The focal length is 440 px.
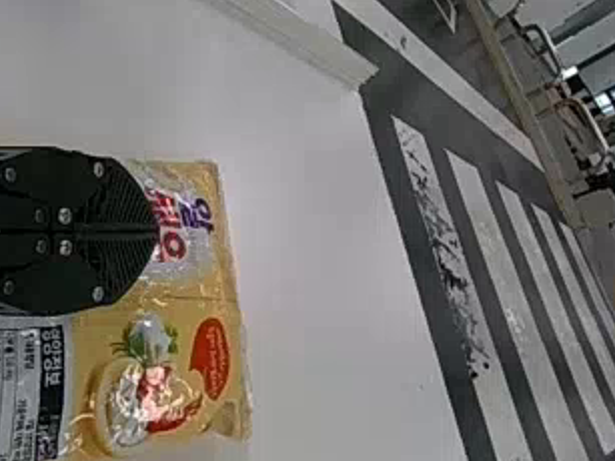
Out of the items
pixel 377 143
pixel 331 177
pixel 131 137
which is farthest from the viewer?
pixel 377 143

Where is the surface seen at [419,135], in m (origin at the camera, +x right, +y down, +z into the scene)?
(0.773, -0.661, 3.056)

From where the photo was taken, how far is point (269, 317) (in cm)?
36.2

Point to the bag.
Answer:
(231, 321)

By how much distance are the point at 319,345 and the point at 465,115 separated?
4254 mm

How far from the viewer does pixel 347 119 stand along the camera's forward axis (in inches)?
24.13

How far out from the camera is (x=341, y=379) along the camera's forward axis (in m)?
0.394

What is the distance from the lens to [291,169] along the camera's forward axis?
46.9 cm

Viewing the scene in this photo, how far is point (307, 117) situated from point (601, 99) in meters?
15.702

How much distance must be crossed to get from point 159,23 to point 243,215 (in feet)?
0.675

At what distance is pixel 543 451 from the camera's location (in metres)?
2.443

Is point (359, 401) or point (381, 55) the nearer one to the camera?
point (359, 401)

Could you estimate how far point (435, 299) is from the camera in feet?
7.404

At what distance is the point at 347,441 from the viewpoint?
369mm

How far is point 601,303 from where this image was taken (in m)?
5.160

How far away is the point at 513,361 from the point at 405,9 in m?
3.319

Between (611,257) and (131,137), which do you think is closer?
(131,137)

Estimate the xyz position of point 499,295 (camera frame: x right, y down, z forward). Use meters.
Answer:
(1.255, 0.428, 2.906)
